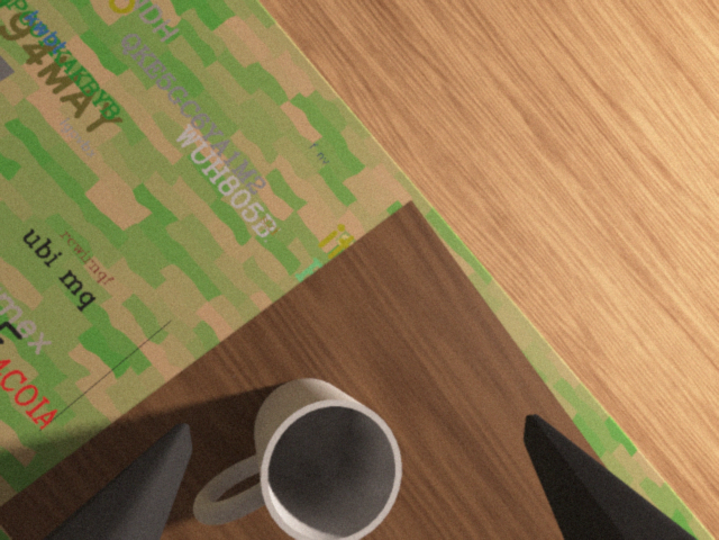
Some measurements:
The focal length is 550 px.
- camera depth of the mug seen at (312, 466): 34.8 cm
- measured distance point (583, 108) to the mug seen at (312, 466): 120.7 cm
- range delta point (583, 108) minus point (282, 136): 92.6 cm
- more distant: point (374, 492) or point (270, 240): Point (270, 240)
- point (71, 124) camera depth: 34.1 cm
